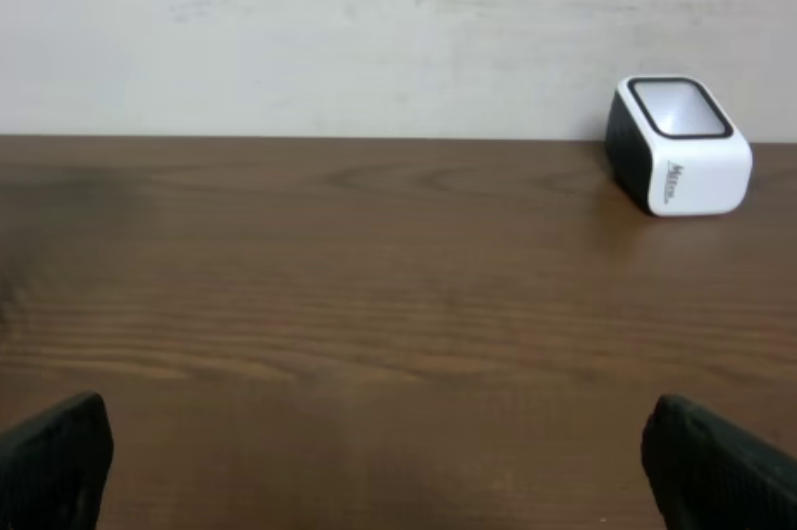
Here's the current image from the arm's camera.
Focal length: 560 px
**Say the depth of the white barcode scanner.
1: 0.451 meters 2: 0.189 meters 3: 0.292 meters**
1: 0.451 meters

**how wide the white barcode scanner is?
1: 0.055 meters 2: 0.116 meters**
2: 0.116 meters

